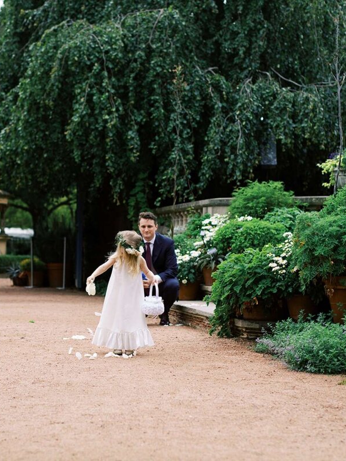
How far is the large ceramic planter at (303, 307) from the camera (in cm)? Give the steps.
Edges: (287, 307), (315, 307)
Actual size ≈ 31.7 cm
Size in pixels = 315 − 287 = 28 px
Focal length ≈ 780 px
Distance = focal length × actual size ÷ size in pixels = 780 × 31.7 ÷ 28 = 883.1 cm
